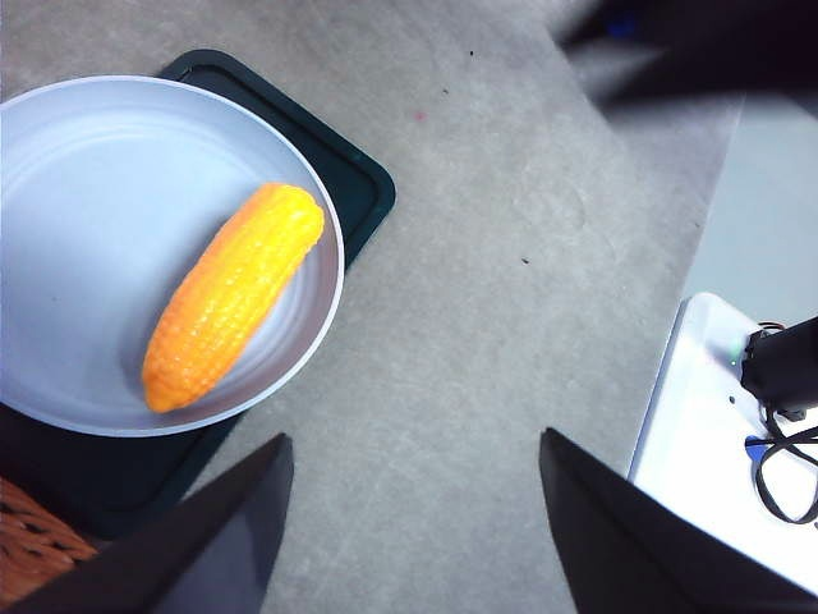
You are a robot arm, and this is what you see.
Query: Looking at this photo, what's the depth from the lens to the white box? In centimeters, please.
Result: 43 centimetres
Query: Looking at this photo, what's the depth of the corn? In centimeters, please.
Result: 29 centimetres
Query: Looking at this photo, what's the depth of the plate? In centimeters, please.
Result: 32 centimetres
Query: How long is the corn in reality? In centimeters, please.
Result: 14 centimetres
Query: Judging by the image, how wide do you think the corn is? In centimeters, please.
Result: 4 centimetres
